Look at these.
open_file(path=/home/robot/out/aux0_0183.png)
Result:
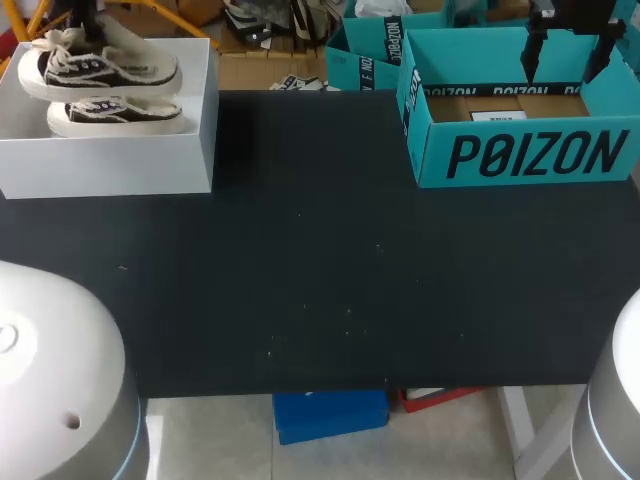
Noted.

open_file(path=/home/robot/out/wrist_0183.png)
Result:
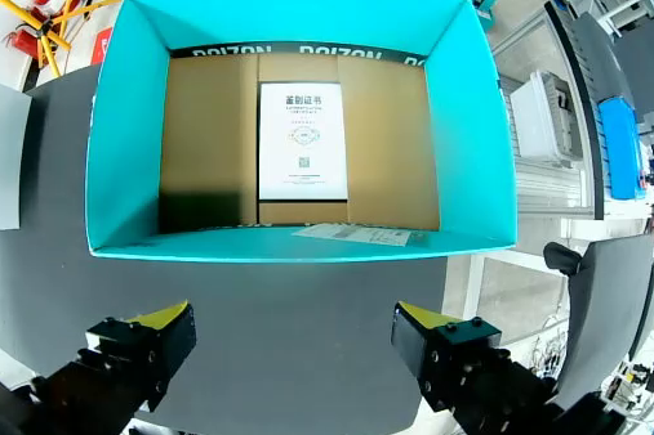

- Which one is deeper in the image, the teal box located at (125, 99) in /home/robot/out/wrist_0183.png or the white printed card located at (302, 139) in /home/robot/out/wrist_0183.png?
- The white printed card is further.
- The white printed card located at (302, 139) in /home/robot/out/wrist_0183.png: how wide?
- 4.4 in
